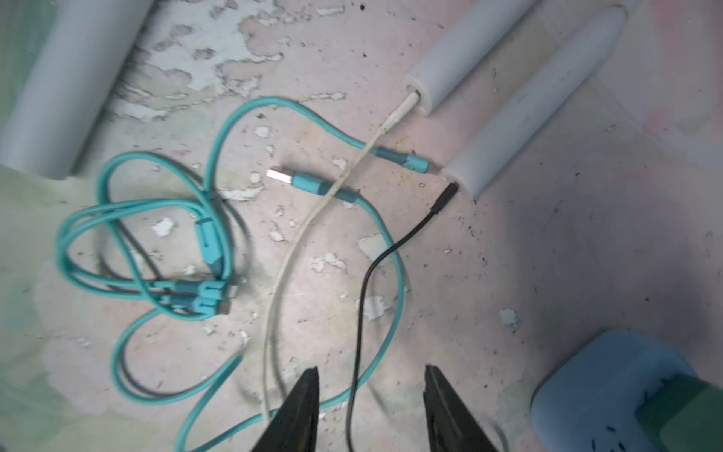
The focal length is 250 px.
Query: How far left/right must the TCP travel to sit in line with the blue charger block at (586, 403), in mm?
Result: right: 132 millimetres
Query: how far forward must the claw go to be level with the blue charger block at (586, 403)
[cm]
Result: roughly 3.2 centimetres
